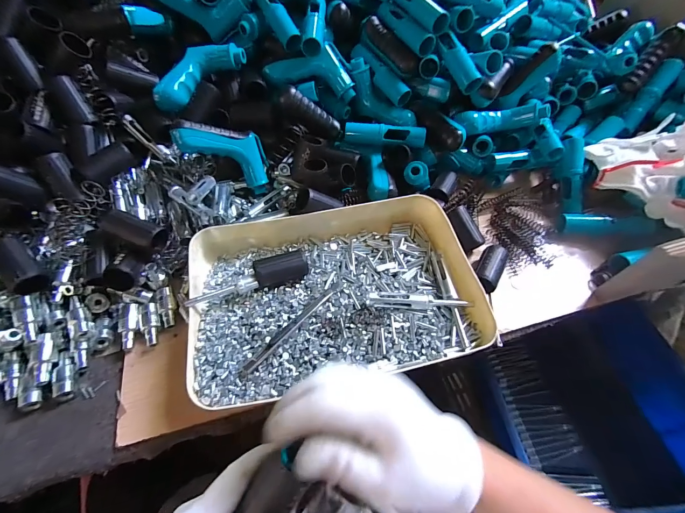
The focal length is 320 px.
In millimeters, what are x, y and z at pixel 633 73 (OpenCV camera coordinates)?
(478, -300, 525)

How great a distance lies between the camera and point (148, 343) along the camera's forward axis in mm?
366

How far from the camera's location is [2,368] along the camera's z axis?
34.3cm

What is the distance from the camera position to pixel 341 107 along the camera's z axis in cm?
51.7

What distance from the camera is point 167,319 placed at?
0.38m

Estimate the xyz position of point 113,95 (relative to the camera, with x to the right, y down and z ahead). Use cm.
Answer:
(-30.7, -21.6, 42.9)

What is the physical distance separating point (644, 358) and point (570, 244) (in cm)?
27.6

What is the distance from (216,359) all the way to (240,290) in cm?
7.5

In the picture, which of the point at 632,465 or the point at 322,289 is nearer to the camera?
the point at 322,289

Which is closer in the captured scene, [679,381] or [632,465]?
[679,381]

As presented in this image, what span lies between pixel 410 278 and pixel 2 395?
465mm

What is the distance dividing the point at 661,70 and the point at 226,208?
71.0 cm

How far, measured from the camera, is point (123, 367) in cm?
36.2

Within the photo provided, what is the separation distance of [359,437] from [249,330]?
0.632ft

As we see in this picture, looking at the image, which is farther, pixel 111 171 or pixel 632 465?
pixel 632 465

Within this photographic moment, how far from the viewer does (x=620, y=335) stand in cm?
59.7

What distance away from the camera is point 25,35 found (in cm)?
40.7

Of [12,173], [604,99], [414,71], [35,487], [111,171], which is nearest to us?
[35,487]

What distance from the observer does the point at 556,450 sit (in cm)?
56.8

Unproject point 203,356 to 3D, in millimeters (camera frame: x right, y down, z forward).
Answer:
(-142, 103, 326)

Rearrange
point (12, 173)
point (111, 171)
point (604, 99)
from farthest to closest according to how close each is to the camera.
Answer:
point (604, 99) → point (111, 171) → point (12, 173)

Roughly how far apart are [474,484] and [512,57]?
60.2 cm

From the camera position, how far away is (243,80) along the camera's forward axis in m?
0.49
